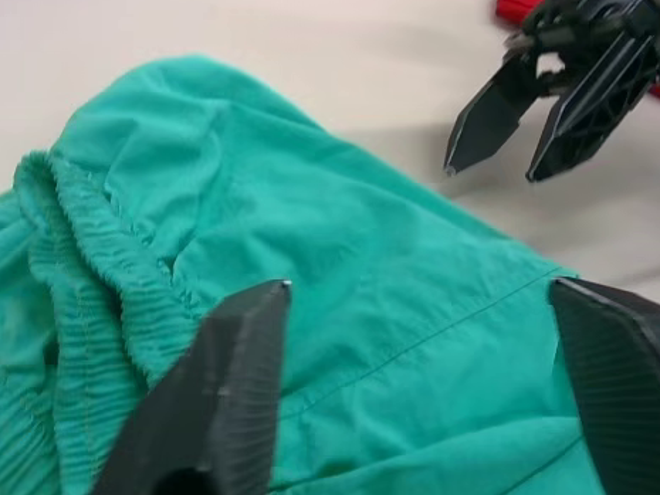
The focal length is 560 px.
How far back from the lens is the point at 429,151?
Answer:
The depth is 28.5 centimeters.
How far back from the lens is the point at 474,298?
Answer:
The depth is 21.4 centimeters.
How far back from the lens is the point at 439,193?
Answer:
The depth is 26.6 centimeters.
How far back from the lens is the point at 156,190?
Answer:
The depth is 22.1 centimeters.
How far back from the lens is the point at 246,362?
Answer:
The depth is 7.2 centimeters.
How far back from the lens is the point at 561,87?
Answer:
The depth is 25.6 centimeters.
